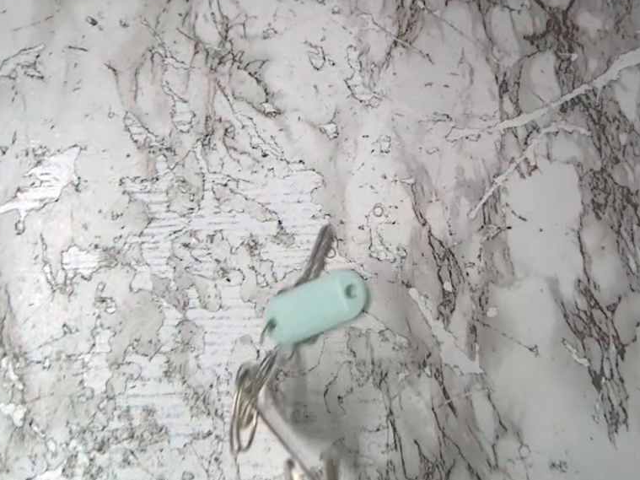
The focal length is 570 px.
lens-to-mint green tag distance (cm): 26.8
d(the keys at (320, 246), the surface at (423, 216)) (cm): 5.3
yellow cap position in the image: no yellow cap in this image
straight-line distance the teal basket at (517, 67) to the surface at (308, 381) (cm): teal basket not found
